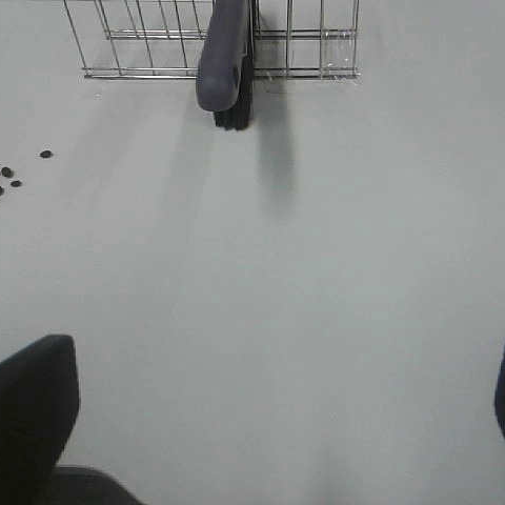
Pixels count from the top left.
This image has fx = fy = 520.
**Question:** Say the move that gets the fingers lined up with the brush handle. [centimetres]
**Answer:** 4 centimetres to the left; 5 centimetres up

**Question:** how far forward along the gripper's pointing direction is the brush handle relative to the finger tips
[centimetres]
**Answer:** 28 centimetres

